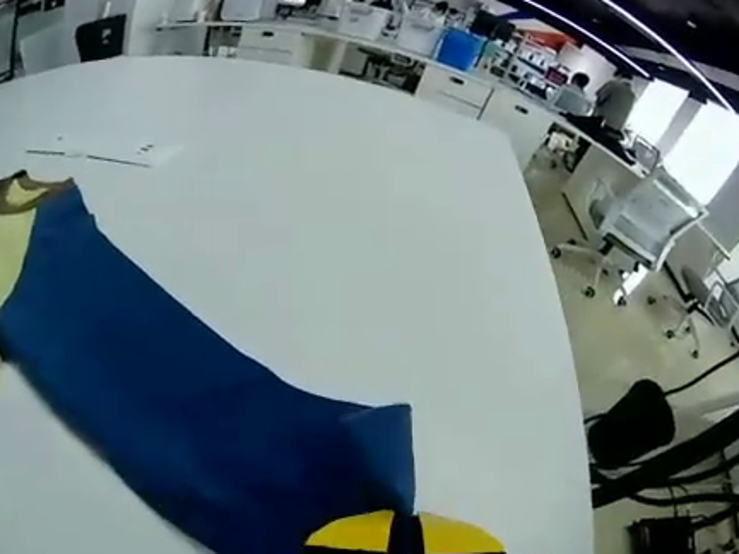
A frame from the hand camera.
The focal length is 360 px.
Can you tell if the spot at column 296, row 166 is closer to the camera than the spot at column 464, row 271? no
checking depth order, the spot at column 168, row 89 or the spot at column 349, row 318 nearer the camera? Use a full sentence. Between the spot at column 349, row 318 and the spot at column 168, row 89, the nearer to the camera turns out to be the spot at column 349, row 318.
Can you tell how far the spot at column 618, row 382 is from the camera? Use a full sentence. Measured from the camera, the spot at column 618, row 382 is 55.8 inches away.
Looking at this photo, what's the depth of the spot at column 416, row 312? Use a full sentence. The distance between the lens and the spot at column 416, row 312 is 10.3 inches.
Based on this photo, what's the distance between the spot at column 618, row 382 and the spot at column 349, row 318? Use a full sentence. Between the spot at column 618, row 382 and the spot at column 349, row 318, the distance is 69.7 inches.
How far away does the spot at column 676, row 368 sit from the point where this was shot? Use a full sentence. The distance between the lens and the spot at column 676, row 368 is 66.2 inches.
